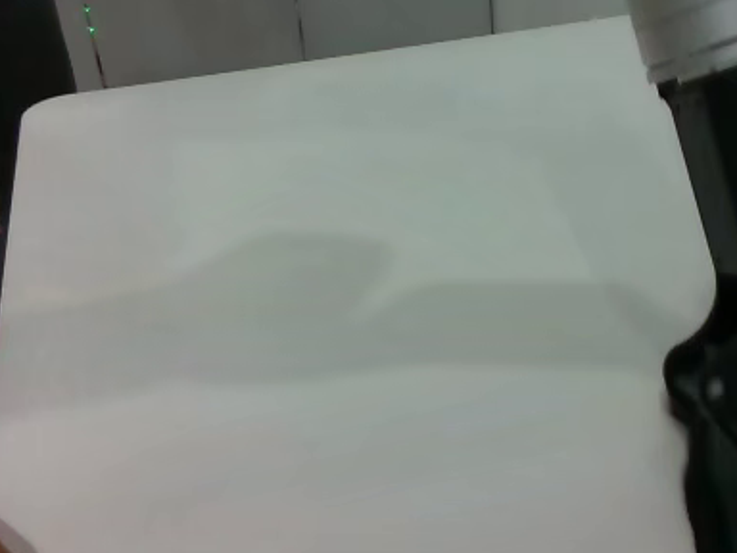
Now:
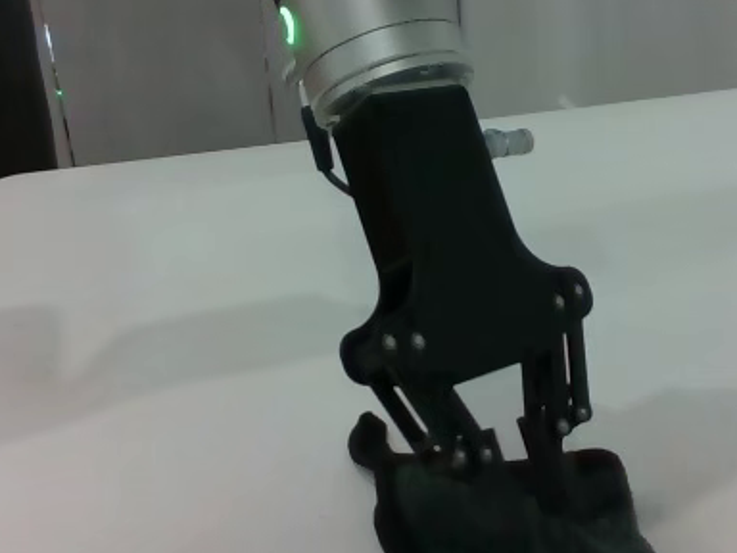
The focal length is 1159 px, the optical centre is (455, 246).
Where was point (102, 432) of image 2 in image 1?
[160, 337]
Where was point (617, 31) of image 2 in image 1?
out of view
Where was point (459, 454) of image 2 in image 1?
moved
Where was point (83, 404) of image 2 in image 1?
[140, 311]
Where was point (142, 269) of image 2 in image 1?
[189, 184]
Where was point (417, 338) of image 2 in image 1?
moved
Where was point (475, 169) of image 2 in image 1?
moved
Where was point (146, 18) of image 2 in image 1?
out of view
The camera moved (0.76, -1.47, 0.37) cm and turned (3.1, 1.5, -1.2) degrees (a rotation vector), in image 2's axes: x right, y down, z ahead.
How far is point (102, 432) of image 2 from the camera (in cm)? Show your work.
Same point in image 1: (160, 337)
Lens distortion: small
With the camera's turn undone = (160, 337) rotated by (-3.1, -1.5, 1.2) degrees = (123, 395)
Parallax in y = 395 - 432 = -37 px
Pixels from centre = 395 - 246 = 149 px
Depth = (focal length × move down - pixels from centre × move ahead) / parallax = (1159 × (-1.47) - 149 × 0.37) / (-37) = (-1703.73 - 55.13) / (-37) = -1758.86 / (-37) = 47.5 cm
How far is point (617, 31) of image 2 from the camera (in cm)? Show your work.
Same point in image 1: out of view, so can't triangulate
Estimated depth ≈ 141.6 cm
